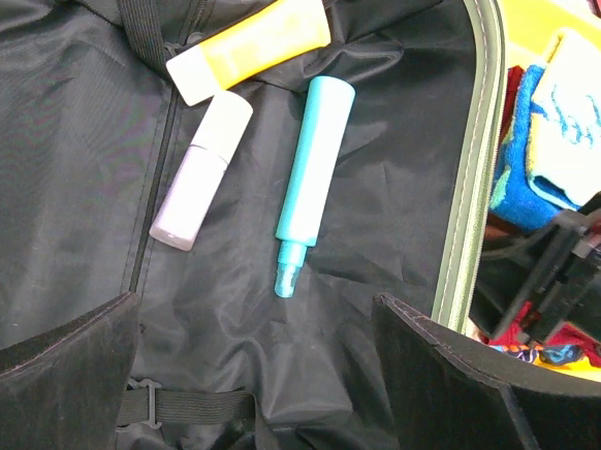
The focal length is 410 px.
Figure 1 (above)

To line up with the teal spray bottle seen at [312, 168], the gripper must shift right.
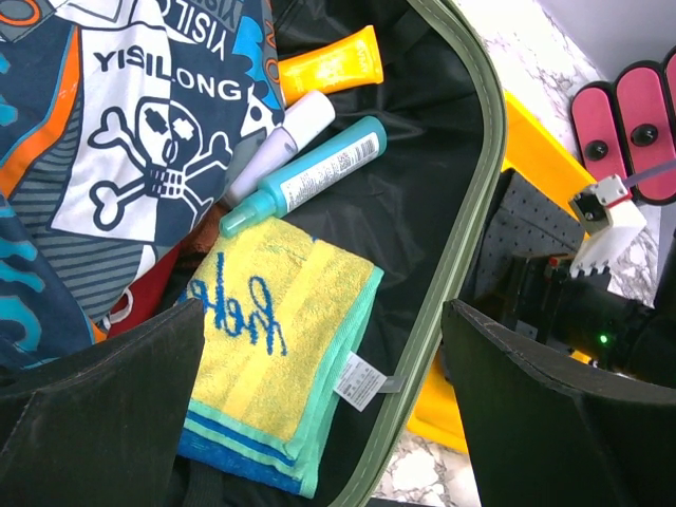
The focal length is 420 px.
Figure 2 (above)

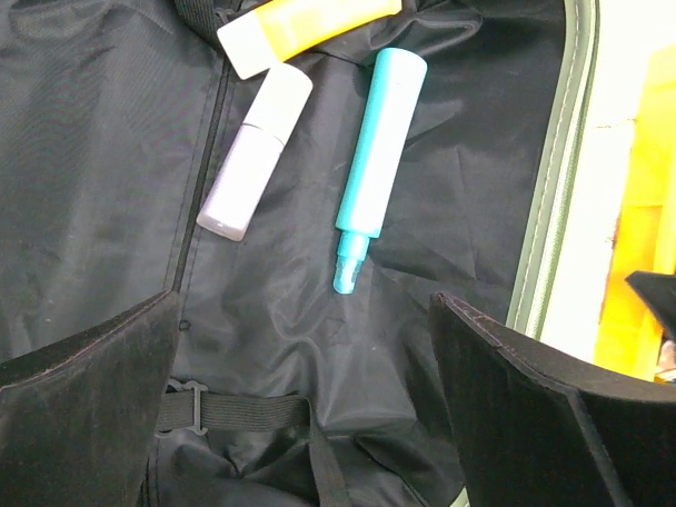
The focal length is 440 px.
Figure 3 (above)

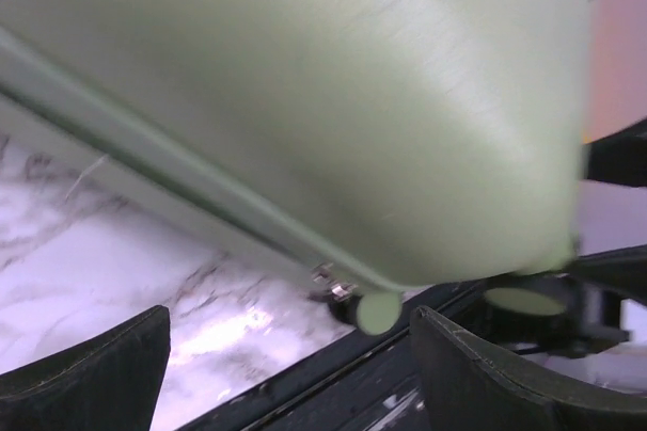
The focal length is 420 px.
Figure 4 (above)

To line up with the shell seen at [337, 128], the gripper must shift right.
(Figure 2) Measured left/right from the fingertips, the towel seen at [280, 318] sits 0.04 m to the left.
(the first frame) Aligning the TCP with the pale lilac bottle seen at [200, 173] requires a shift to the left.
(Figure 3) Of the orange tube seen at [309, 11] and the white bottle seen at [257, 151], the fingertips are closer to the white bottle.
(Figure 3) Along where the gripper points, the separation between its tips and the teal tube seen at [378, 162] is 0.16 m.
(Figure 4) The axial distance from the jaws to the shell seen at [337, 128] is 0.05 m.
